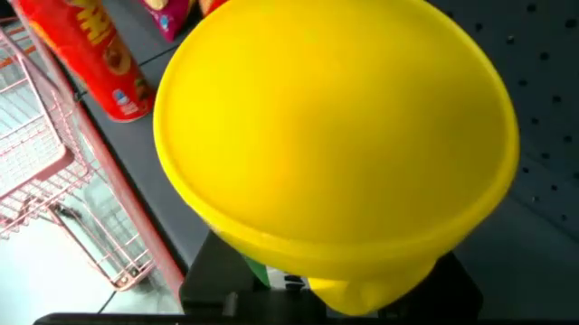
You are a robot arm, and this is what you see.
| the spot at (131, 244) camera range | 1.26 m |
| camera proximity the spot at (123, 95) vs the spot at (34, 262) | the spot at (123, 95) |
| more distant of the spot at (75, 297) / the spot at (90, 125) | the spot at (75, 297) |
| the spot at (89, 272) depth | 1.25 m |
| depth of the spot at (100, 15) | 0.29 m |
